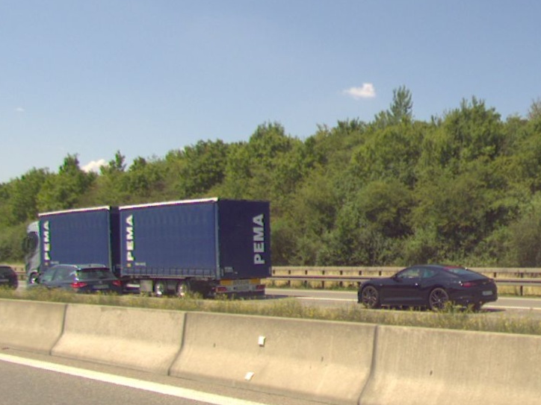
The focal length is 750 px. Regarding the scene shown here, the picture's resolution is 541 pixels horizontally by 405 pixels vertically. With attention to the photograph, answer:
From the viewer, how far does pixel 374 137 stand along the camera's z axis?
209 feet

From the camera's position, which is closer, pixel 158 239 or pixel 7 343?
pixel 7 343

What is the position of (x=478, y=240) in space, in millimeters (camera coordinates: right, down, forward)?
(12689, 2197, 44369)

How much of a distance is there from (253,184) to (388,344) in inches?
2330

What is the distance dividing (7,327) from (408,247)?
3517cm

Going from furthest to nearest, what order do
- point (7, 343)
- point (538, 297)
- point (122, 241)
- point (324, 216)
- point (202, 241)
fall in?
point (324, 216) → point (122, 241) → point (202, 241) → point (538, 297) → point (7, 343)

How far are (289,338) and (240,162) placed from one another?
2420 inches

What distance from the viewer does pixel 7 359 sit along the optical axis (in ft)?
40.9

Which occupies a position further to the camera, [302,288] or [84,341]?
[302,288]

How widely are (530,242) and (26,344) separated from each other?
1217 inches

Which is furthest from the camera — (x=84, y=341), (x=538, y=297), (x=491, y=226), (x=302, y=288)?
(x=491, y=226)

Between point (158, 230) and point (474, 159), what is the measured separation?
25739 millimetres

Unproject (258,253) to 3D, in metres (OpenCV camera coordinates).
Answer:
(-0.44, 2.06, 31.08)

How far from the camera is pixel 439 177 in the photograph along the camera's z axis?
154ft

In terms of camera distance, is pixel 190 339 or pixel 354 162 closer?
pixel 190 339

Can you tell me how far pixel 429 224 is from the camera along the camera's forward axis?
4587cm

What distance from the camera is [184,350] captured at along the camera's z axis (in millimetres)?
9922

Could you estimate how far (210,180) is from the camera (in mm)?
76565

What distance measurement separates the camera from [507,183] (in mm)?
45848

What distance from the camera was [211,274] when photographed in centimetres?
3024

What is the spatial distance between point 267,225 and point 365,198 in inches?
784

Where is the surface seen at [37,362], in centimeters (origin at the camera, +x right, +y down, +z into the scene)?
(-343, 237, 1200)

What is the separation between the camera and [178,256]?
32.2 meters
